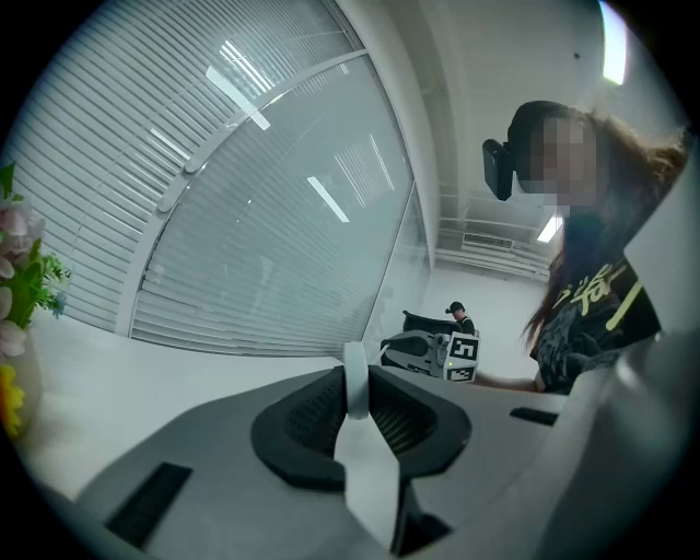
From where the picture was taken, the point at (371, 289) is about 109 centimetres away.
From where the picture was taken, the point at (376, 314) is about 124 centimetres away.
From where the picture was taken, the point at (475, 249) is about 264 centimetres away.
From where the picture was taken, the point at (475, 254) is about 270 centimetres away.
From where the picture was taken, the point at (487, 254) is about 255 centimetres away.
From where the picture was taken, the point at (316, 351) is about 76 centimetres away.
